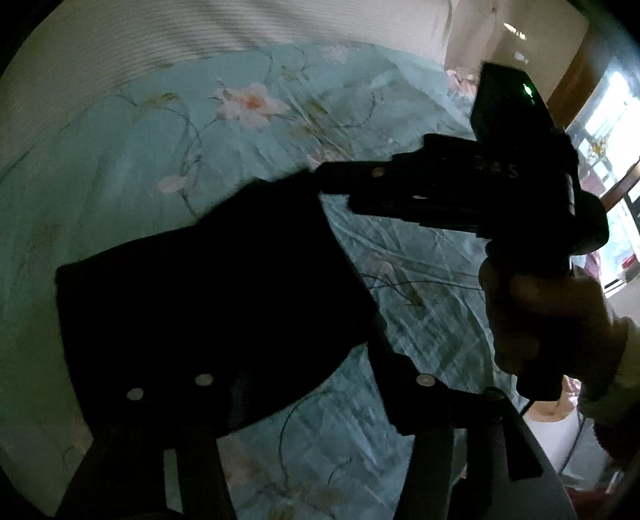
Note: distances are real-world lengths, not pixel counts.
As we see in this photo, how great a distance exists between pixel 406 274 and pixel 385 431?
15.1cm

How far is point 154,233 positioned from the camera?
20.3cm

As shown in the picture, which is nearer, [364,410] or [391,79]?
[364,410]

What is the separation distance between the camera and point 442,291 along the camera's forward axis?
23.4cm

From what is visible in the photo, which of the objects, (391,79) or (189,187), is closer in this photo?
(189,187)

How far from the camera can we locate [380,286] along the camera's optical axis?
226mm

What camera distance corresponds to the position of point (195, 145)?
0.255 meters

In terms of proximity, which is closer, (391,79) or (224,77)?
(224,77)

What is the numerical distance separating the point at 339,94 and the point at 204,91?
0.229 metres

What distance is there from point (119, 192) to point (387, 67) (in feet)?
1.948

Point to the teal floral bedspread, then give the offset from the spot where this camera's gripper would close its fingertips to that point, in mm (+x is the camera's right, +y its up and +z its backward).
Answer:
(120,167), offset (-247, 161, -87)

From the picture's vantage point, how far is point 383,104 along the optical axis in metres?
0.360

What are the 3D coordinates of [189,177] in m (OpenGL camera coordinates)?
(-0.142, 0.102, -0.237)

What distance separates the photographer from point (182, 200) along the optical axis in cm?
22.1

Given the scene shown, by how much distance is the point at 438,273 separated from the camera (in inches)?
9.53

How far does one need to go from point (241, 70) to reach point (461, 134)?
42.6 centimetres

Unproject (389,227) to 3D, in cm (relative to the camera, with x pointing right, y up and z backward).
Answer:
(7.8, 4.3, -25.6)

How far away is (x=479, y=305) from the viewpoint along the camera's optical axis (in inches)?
9.21
